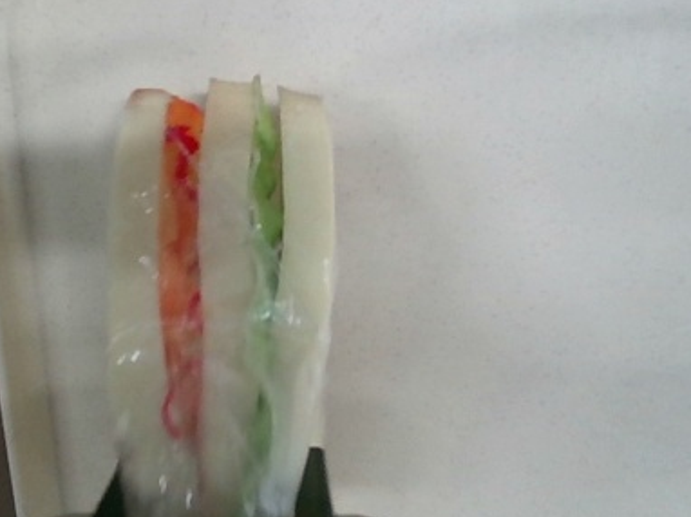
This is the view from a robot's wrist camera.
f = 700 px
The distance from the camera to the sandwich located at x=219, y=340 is 13.0cm.
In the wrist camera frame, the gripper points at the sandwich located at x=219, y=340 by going up.
